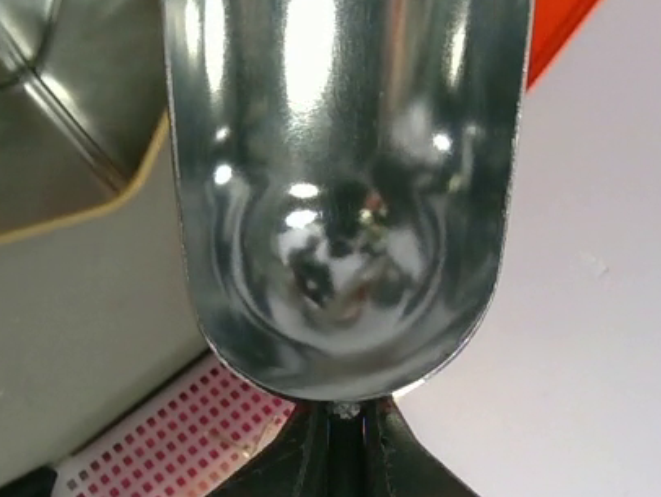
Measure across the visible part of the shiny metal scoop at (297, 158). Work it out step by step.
True span ≈ 5.8 cm
Edges: (176, 158), (512, 158)
Span in the image = 512 − 176 = 336 px
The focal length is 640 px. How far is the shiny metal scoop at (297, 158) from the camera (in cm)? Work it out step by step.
Depth = focal length × true span ÷ span in the image = 640 × 5.8 ÷ 336 = 11.0 cm
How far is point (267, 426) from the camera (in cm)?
50.0
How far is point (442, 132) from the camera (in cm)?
10.8
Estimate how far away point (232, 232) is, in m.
0.11
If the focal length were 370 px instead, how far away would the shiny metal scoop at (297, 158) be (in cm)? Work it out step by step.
Depth = focal length × true span ÷ span in the image = 370 × 5.8 ÷ 336 = 6.4 cm
